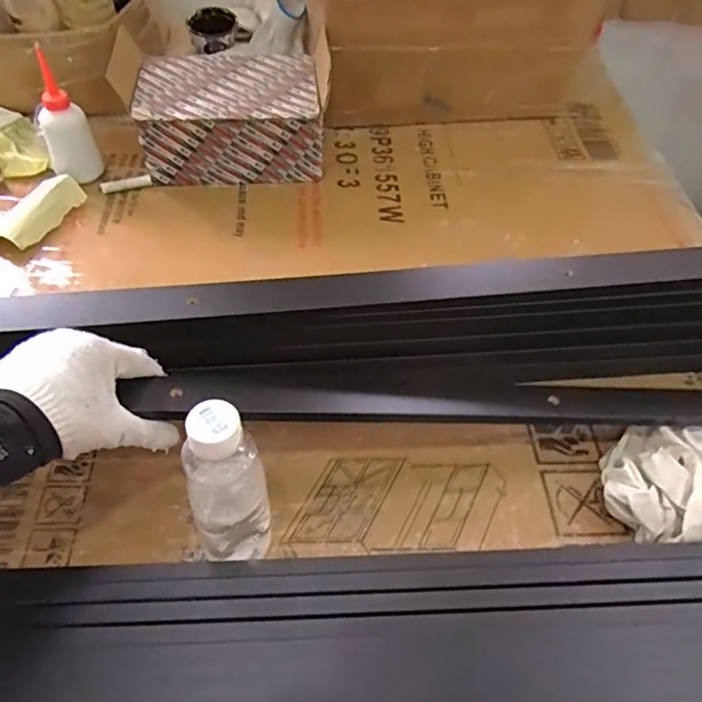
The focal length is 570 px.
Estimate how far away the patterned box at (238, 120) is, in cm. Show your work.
Endpoints: (130, 113), (322, 113)
Real span ≈ 25.4 cm
Span in pixels = 322 − 130 = 192 px
Depth = focal length × real span / span in pixels = 570 × 25.4 / 192 = 75.4 cm
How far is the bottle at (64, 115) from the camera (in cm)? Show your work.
Endpoints: (35, 44), (91, 183)
Real span ≈ 18.3 cm
Span in pixels = √((91 − 35)² + (183 − 44)²) = 150 px
Depth = focal length × real span / span in pixels = 570 × 18.3 / 150 = 69.5 cm
